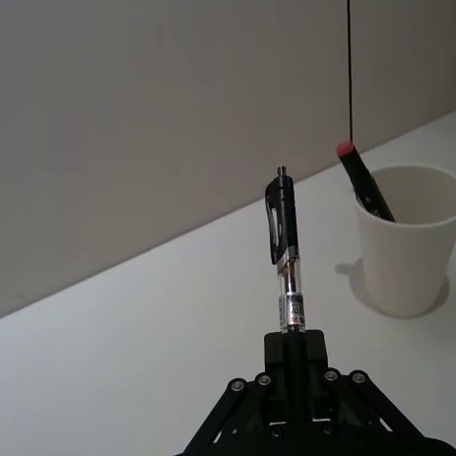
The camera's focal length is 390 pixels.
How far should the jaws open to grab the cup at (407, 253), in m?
Approx. 0.073 meters
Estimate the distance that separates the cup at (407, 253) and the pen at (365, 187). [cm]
Approx. 5.8 centimeters
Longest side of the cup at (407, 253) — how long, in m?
Approx. 0.131 meters
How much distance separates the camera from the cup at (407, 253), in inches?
Approx. 11.2 inches
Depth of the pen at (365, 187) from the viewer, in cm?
Approx. 29.9 centimeters
